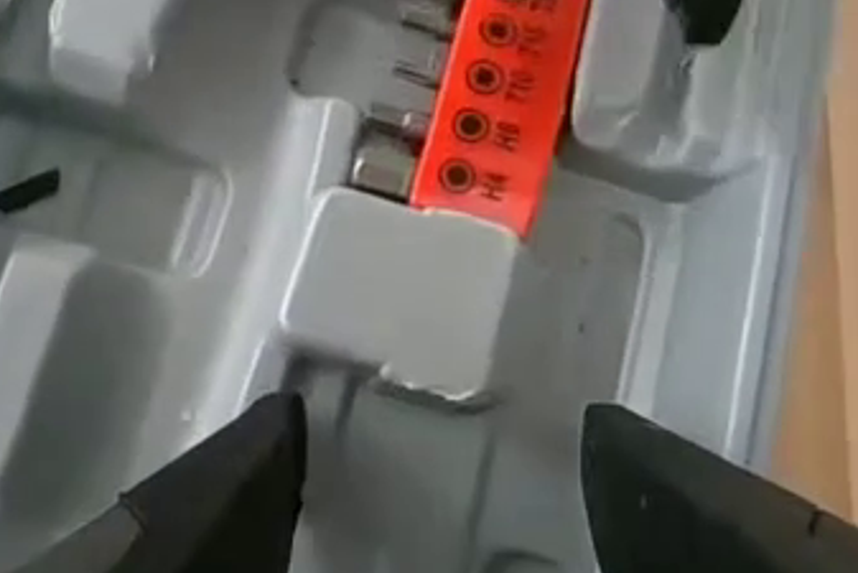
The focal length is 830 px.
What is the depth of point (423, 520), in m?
0.110
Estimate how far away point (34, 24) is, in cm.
11.5
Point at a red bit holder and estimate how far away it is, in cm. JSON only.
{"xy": [520, 29], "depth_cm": 11.3}
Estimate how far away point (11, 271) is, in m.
0.107
